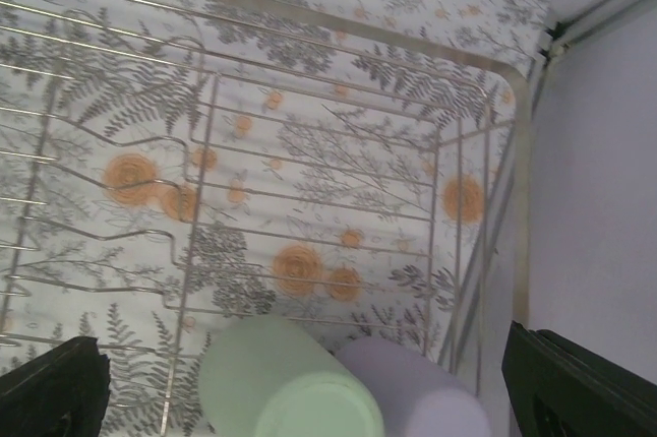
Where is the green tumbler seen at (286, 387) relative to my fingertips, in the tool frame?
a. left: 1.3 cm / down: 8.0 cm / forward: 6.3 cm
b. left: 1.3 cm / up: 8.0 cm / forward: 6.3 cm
a
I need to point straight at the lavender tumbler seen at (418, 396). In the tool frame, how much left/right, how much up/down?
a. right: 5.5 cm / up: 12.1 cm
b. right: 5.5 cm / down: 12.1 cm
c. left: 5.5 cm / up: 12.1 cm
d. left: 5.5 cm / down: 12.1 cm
b
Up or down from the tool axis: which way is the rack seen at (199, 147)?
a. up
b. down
b
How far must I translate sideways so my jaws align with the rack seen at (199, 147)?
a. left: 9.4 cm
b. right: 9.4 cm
a
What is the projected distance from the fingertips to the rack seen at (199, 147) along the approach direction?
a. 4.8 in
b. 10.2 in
b
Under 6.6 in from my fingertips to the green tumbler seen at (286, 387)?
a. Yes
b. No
a
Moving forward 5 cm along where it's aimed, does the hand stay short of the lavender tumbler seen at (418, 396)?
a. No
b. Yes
b
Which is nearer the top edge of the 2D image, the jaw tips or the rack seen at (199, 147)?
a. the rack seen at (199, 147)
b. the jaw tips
a
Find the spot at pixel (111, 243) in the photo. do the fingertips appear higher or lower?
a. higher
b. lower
b
